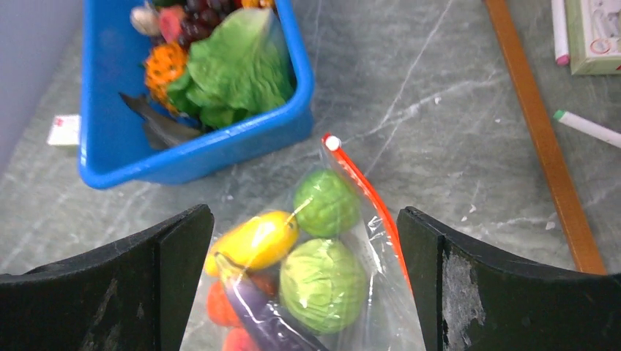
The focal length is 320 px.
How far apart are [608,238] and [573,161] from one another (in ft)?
0.28

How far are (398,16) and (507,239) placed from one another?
0.34 metres

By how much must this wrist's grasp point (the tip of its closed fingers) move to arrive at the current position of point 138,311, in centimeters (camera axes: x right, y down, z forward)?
(-4.4, 2.0, -6.1)

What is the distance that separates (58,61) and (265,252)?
691 millimetres

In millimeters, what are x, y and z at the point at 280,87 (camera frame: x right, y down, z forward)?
(-40, -98, 359)

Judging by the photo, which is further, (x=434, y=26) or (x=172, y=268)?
(x=434, y=26)

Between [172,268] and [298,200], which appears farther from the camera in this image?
[298,200]

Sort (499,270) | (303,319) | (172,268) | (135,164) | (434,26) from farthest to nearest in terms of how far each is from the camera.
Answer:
(434,26), (135,164), (303,319), (172,268), (499,270)

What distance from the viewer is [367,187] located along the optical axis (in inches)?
13.06

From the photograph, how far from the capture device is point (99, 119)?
0.42 metres

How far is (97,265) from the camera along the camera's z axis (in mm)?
80

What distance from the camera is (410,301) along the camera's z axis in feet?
1.17

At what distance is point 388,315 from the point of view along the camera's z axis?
36.0 cm

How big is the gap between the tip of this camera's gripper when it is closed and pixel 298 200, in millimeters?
185

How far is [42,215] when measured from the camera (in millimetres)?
556

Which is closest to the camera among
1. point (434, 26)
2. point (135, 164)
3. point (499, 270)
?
point (499, 270)

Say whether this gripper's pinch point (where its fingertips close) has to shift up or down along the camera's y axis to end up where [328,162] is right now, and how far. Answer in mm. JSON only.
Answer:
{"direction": "up", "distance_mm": 34}

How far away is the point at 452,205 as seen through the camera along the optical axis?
1.229 feet

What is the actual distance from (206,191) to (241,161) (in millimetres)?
74

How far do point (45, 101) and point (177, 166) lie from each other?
0.47 metres

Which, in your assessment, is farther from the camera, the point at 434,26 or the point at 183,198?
the point at 183,198

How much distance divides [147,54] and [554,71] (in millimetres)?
605

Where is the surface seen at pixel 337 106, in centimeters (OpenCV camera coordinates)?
(3.0, -9.7, 45.5)

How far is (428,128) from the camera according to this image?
0.41 m

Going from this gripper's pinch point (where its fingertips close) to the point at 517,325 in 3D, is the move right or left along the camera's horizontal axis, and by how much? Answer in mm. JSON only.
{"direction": "right", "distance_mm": 46}

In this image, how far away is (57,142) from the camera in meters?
0.55

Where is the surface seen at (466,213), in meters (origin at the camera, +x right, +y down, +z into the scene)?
(0.175, 0.046, 0.368)
